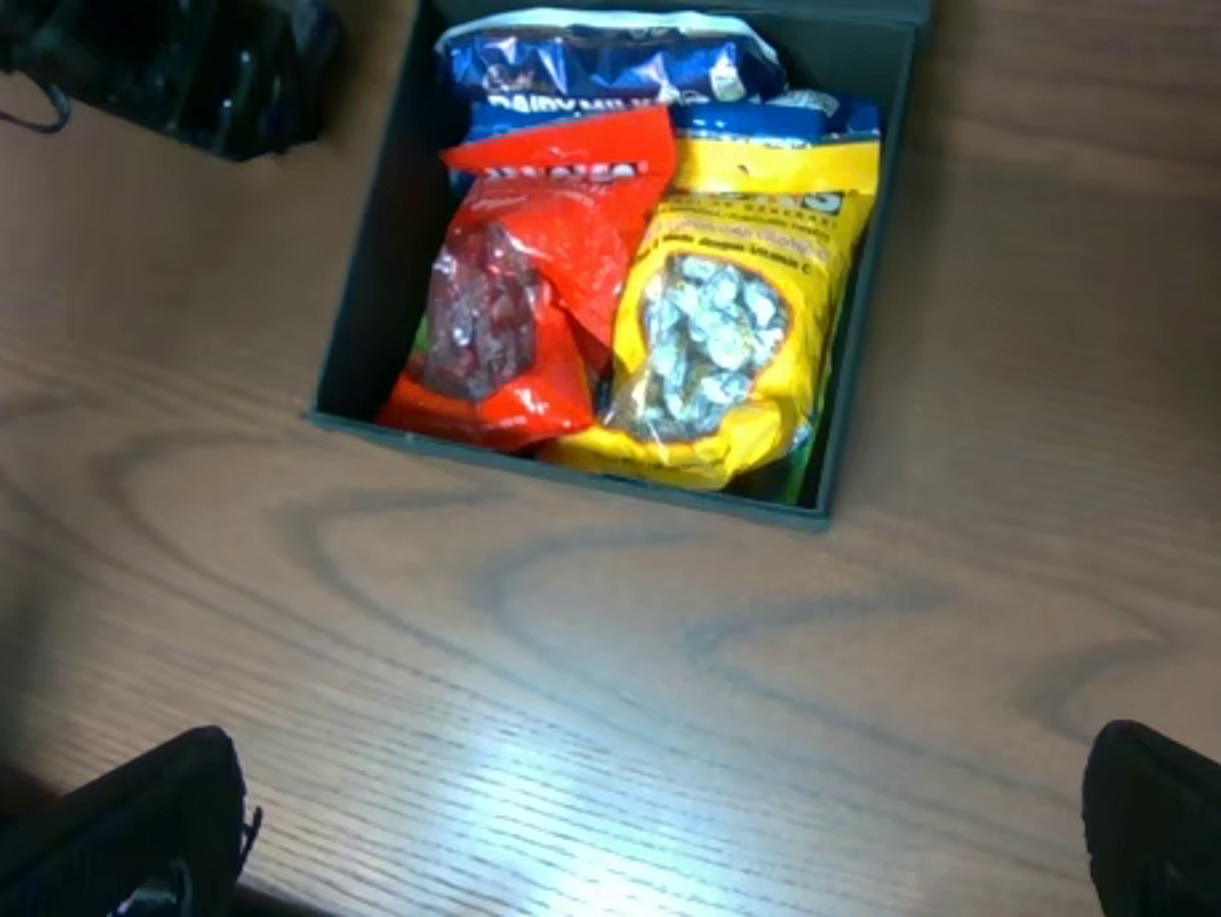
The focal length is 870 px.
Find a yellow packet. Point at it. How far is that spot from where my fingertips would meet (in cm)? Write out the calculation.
Where the fingertips would meet: at (648, 793), depth ≈ 9.5 cm
Yellow packet: at (745, 257), depth ≈ 32.0 cm
Forward = object depth − fingertip depth = 32.0 − 9.5 = 22.5 cm
Right of the fingertips ≈ 3.5 cm
Down from the fingertips ≈ -11.5 cm
Total distance = √(forward² + right² + down²) = √(22.5² + 3.5² + (-11.5)²) = 25.5 cm
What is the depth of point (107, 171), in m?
0.45
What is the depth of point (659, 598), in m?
0.37
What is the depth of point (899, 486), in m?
0.36
